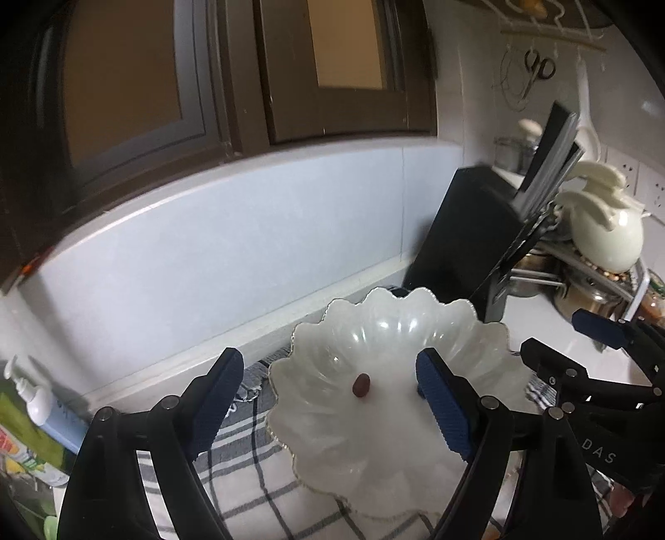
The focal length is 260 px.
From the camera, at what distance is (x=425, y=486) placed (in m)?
0.18

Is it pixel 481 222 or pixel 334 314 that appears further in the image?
pixel 334 314

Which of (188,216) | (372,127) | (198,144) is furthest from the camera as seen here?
(372,127)

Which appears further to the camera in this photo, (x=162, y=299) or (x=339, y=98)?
(x=339, y=98)

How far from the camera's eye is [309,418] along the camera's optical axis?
0.803 ft

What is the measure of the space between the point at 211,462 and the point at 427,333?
0.32 meters

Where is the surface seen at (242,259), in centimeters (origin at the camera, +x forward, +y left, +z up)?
(28.4, 10.0, 2.7)

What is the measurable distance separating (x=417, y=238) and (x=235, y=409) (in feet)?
1.34

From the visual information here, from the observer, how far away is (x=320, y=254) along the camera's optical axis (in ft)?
1.13

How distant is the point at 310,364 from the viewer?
0.29 metres

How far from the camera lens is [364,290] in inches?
15.76

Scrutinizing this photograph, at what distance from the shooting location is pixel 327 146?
312 mm

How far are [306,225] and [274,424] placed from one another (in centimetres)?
22.8

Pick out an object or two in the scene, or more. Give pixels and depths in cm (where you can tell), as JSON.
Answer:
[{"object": "pale blue backsplash", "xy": [233, 249], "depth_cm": 27.2}, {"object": "small red-brown fruit", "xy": [362, 384], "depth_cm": 28.0}, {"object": "white scalloped glass bowl", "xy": [386, 328]}, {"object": "pump bottle", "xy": [38, 403]}]

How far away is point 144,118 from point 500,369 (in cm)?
58.7

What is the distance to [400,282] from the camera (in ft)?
1.43

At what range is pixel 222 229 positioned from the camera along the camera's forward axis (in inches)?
10.00

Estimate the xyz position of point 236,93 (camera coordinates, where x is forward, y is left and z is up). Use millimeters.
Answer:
(239, 116, 237)
